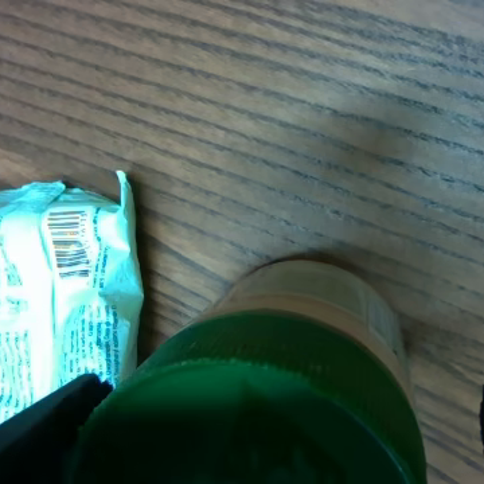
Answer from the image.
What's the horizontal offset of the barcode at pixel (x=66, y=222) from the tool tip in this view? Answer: 7.7 centimetres left
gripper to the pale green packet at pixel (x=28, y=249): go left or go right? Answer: left
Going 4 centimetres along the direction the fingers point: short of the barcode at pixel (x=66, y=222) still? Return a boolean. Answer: true
